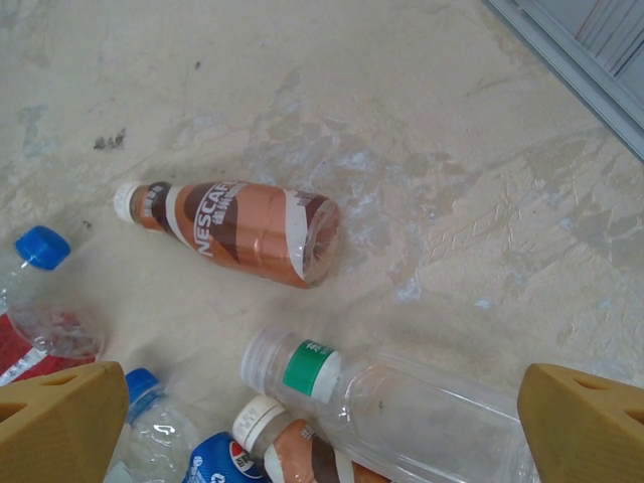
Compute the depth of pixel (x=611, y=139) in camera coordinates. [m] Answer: Approximately 0.265 m.
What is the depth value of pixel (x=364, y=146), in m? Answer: About 0.295 m from the camera.
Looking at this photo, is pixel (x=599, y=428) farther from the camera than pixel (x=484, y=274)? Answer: no
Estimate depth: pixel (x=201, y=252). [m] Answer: Maybe 0.250 m.
